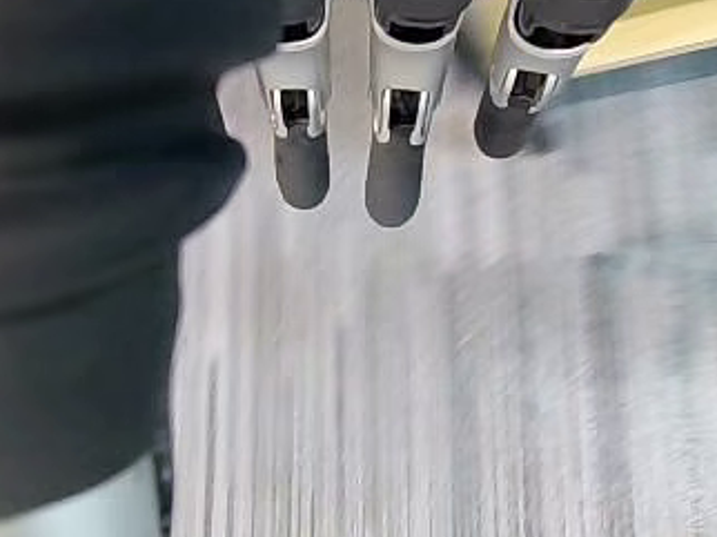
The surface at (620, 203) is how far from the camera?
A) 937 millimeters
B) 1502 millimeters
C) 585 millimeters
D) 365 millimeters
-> C
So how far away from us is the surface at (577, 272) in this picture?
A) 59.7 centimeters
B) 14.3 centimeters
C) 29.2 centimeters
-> A
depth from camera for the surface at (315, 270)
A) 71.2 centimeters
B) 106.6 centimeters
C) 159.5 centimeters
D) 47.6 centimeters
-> A
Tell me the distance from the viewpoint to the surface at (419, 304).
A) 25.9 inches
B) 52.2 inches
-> A
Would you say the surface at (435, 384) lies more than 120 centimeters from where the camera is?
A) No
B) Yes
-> A
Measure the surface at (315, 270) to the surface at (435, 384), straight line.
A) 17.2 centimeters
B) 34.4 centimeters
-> A
